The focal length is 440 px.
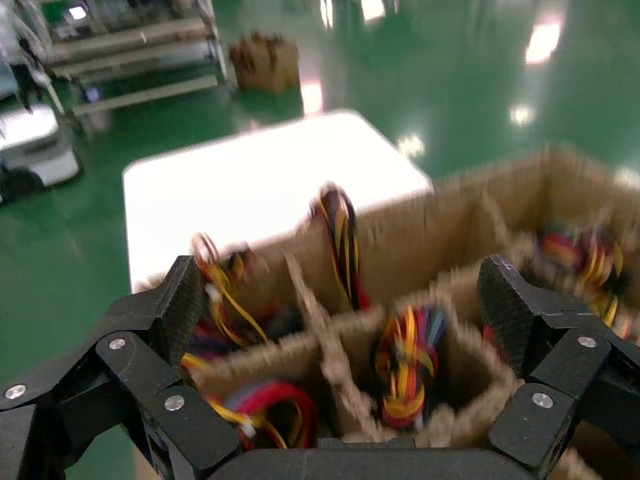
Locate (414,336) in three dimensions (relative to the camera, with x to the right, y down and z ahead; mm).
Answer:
(57, 59, 265)

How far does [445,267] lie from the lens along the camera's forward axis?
0.418 metres

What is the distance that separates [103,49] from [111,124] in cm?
47.9

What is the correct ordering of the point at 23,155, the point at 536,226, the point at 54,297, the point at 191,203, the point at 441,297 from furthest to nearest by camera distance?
the point at 23,155
the point at 54,297
the point at 191,203
the point at 536,226
the point at 441,297

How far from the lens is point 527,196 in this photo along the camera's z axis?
40.6 centimetres

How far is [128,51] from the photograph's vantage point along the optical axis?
234.4 cm

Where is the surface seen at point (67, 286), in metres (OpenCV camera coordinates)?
(-0.970, 0.179, 1.639)

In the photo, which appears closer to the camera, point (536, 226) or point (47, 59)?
point (536, 226)

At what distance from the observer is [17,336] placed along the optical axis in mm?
1472

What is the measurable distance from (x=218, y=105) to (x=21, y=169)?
3.823 feet

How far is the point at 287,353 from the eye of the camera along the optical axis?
0.938ft

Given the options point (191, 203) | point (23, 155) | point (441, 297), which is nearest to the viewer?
point (441, 297)

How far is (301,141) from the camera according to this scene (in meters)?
0.944

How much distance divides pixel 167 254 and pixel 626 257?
60.5cm

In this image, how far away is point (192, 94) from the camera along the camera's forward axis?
9.442ft

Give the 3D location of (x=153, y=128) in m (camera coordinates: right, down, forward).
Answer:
(-0.990, -0.662, 2.566)

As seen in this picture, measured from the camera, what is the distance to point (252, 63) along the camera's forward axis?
2.649 metres

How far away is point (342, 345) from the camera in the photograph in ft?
0.983

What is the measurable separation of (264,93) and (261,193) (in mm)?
2157

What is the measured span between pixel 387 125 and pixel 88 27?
1.806 m

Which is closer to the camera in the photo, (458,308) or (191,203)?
(458,308)
